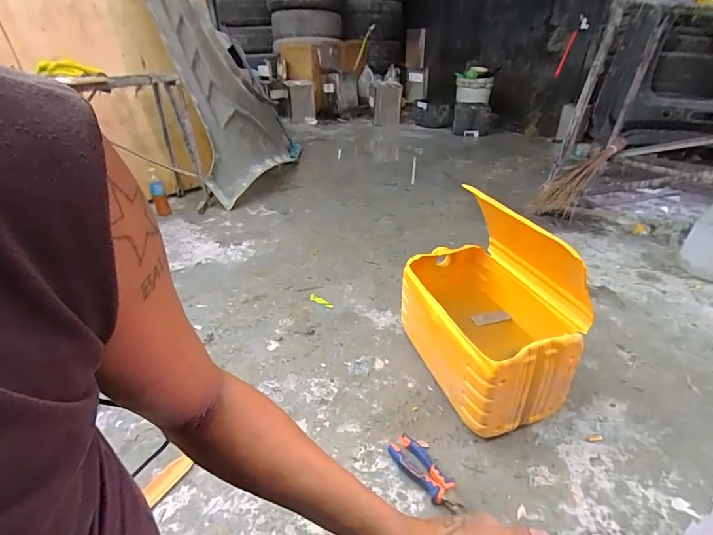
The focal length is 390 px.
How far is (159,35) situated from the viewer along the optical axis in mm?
1565

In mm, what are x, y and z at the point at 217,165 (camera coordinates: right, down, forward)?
(-640, -468, 1790)

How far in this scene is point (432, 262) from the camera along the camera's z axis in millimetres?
974

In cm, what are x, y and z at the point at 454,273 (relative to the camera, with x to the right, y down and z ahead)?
(28.6, 1.6, 113.6)

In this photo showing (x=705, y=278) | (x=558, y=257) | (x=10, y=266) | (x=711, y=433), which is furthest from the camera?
(x=705, y=278)

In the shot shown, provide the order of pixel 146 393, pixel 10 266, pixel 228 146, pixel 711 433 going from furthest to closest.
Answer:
pixel 228 146, pixel 711 433, pixel 146 393, pixel 10 266

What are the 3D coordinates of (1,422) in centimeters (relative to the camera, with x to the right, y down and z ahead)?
(-13.4, 5.8, 14.6)

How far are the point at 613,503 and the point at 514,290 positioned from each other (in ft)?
1.54

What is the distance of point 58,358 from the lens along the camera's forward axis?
17.0 cm

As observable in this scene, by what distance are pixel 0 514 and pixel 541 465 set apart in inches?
33.57

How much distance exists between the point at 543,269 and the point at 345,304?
1.961 feet

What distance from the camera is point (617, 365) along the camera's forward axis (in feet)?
3.26

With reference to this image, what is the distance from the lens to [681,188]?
1.89 m

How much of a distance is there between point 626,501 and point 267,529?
652 millimetres

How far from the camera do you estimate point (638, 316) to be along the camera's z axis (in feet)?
3.83

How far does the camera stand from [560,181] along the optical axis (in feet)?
5.32

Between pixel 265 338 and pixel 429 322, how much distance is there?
0.48m

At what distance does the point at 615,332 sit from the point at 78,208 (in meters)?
1.30

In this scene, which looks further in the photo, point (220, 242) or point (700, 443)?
point (220, 242)

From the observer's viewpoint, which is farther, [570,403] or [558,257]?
[570,403]

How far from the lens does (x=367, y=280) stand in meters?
1.34

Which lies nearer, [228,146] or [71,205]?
[71,205]

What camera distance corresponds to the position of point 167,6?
1.55 meters
